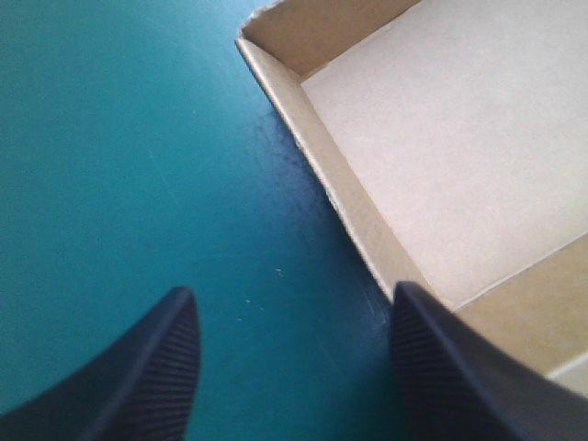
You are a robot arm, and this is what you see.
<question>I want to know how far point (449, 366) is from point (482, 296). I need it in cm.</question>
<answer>22.3 cm</answer>
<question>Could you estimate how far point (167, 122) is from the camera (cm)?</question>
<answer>31.4 cm</answer>
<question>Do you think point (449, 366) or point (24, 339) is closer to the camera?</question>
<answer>point (449, 366)</answer>
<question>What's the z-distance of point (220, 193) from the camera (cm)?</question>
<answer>31.0 cm</answer>
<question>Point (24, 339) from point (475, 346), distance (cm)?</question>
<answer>33.8 cm</answer>
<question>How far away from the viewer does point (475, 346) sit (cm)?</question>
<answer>8.5 cm</answer>
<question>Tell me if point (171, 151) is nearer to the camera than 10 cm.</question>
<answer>no</answer>
